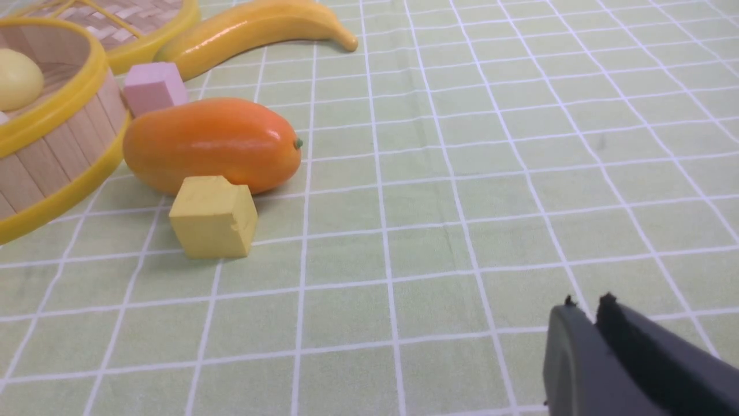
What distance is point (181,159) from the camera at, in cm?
31.2 centimeters
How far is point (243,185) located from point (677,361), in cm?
25.7 centimeters
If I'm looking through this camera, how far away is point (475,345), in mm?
251 millimeters
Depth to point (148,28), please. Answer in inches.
20.2 inches
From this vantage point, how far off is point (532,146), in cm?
36.2 centimeters
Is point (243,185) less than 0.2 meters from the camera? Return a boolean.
false
